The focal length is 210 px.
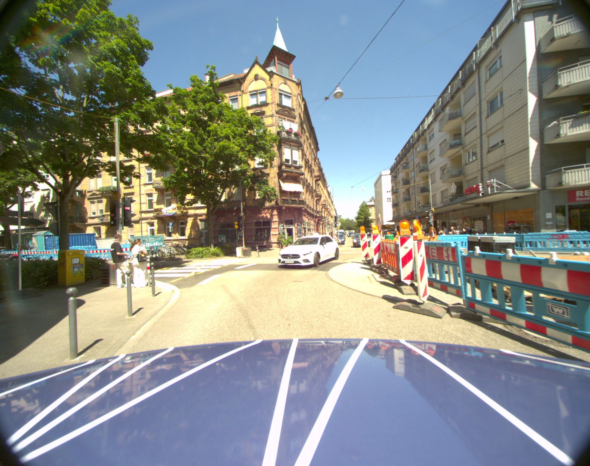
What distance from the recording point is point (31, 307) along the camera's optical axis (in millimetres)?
5341

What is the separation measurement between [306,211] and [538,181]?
18.3m

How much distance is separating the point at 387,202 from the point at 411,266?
6177cm

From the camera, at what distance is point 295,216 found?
74.8 feet

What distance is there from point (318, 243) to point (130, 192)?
91.0 feet

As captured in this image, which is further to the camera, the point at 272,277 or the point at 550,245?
the point at 550,245

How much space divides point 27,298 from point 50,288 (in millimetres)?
1980

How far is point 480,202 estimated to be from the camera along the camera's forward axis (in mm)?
16617

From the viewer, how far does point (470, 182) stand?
746 inches

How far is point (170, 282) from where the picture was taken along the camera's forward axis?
8.19 meters

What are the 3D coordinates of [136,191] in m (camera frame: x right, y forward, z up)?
(-20.26, 26.22, 5.58)

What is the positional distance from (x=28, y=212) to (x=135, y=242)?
3004 cm

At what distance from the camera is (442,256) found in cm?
377

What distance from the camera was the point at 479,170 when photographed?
57.8 ft

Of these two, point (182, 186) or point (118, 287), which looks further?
point (182, 186)

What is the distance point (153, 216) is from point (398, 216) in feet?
139

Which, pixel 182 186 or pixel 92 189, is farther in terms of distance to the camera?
pixel 92 189

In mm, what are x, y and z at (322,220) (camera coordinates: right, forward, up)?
(5508, 43804, 3206)

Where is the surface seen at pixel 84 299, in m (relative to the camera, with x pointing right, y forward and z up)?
(-6.26, 6.12, -1.88)

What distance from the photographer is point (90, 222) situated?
28.0 metres

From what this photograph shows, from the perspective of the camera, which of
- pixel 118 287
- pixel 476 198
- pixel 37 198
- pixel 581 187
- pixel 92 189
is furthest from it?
pixel 37 198

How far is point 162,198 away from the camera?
2519 centimetres

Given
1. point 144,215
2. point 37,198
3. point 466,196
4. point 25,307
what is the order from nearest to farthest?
1. point 25,307
2. point 466,196
3. point 144,215
4. point 37,198
